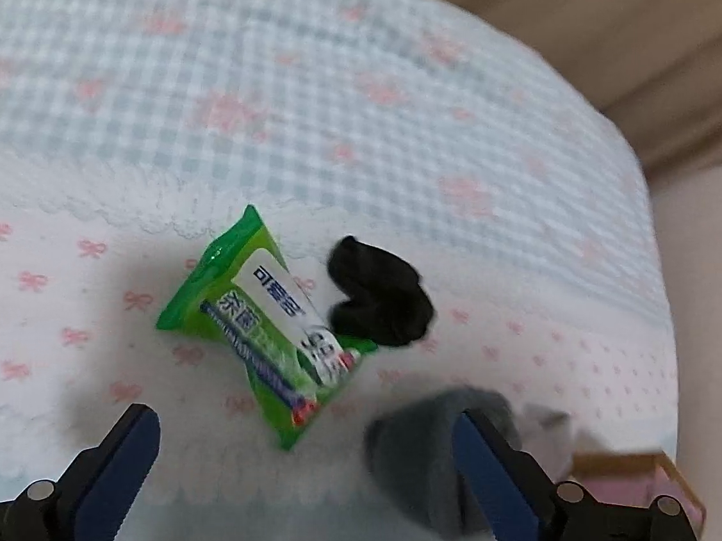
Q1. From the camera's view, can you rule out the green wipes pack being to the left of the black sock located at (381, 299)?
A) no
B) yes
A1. A

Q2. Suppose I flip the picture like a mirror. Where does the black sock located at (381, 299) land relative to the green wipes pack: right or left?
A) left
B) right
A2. A

